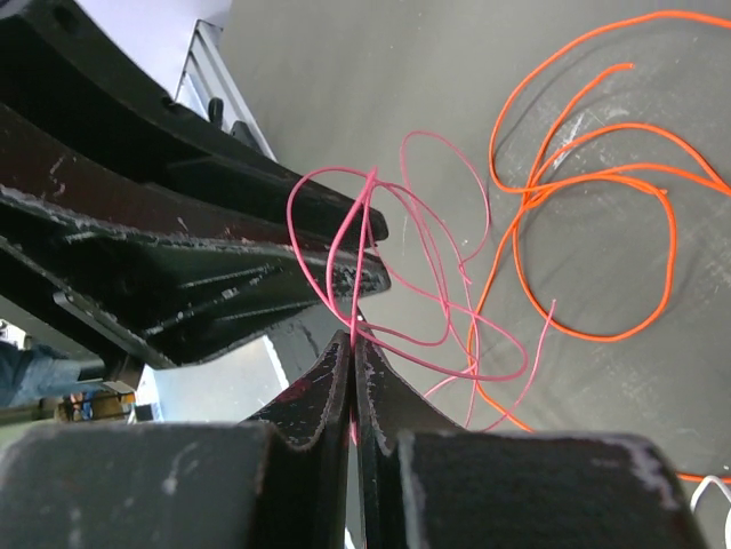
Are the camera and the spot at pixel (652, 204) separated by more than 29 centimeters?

No

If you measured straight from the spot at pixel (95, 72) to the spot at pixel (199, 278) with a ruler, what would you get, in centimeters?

6.3 centimeters

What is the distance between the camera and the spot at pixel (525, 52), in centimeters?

23.2 centimeters

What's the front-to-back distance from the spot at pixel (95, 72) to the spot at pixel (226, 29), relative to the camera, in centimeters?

39.9 centimeters

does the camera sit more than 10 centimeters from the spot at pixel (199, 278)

Yes

